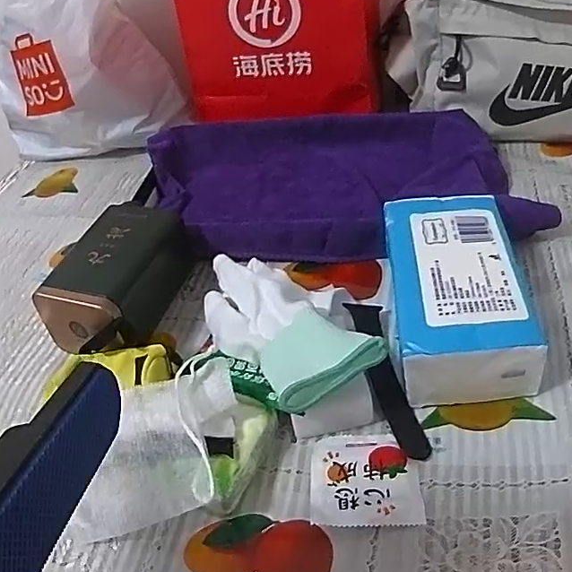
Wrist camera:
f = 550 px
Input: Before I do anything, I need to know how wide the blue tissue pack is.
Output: 8.8 centimeters
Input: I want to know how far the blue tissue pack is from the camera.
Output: 32.6 centimeters
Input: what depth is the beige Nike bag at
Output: 57.2 centimeters
